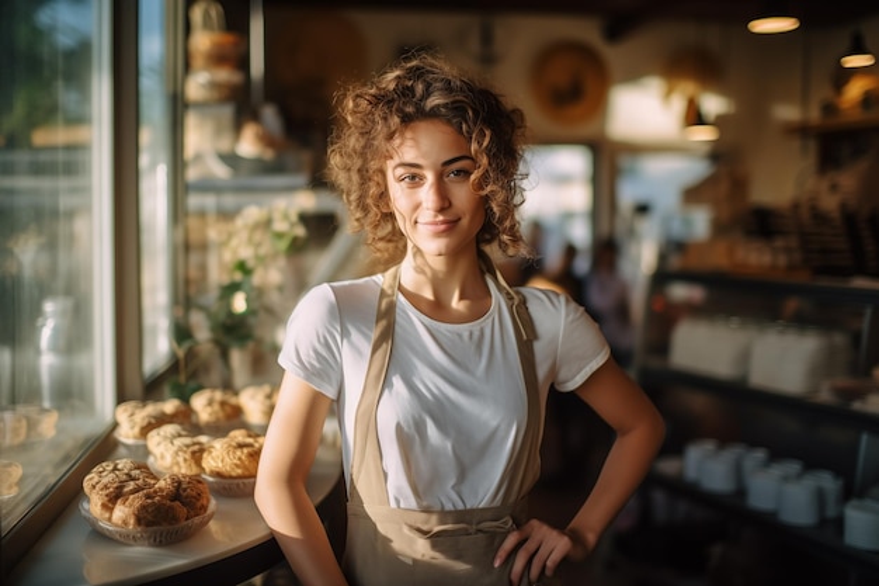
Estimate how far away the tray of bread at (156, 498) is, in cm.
156.1
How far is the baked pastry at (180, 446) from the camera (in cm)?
184.0
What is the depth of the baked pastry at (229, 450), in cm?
178.7
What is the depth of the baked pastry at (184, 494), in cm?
159.5
